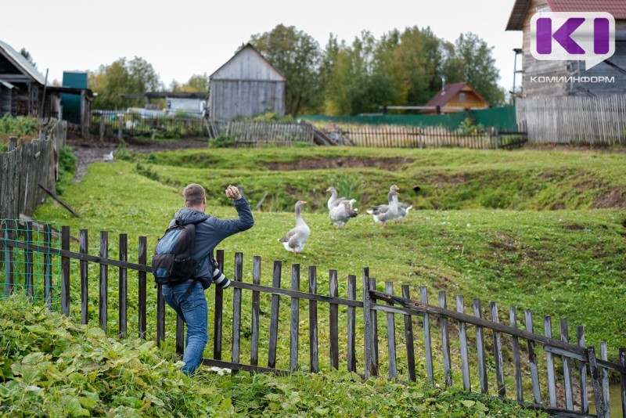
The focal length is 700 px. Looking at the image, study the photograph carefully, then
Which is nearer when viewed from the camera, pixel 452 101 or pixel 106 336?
pixel 106 336

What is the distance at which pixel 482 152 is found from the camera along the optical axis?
1168 inches

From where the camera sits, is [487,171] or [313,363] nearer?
[313,363]

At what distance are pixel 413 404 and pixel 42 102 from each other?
35380 millimetres

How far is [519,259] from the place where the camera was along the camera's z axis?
1418cm

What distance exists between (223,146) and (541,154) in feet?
54.3

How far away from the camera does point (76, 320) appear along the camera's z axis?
24.1 ft

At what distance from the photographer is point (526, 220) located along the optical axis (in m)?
16.6

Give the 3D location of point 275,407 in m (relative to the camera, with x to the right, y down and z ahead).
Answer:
(-0.34, 1.78, 6.27)

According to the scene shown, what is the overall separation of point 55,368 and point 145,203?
1249 centimetres

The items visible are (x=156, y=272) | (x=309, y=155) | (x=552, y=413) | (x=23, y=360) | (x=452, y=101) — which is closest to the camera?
(x=23, y=360)

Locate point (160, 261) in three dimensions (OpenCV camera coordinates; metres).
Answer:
(-1.42, 0.49, 6.48)

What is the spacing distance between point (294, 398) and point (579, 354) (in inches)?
133

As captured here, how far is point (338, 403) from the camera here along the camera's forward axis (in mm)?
6562

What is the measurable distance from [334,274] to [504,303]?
19.2 feet

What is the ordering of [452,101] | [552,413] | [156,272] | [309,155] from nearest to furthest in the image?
[156,272] < [552,413] < [309,155] < [452,101]

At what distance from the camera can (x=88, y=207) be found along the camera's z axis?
1581 centimetres

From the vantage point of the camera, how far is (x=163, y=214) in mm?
15797

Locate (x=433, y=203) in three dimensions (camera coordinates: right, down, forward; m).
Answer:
(3.93, -0.17, 22.86)

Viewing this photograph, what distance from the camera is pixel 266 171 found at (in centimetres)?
2675

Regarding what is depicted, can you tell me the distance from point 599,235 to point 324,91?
61.9 meters

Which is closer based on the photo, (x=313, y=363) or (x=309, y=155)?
(x=313, y=363)

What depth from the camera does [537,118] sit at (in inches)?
1260
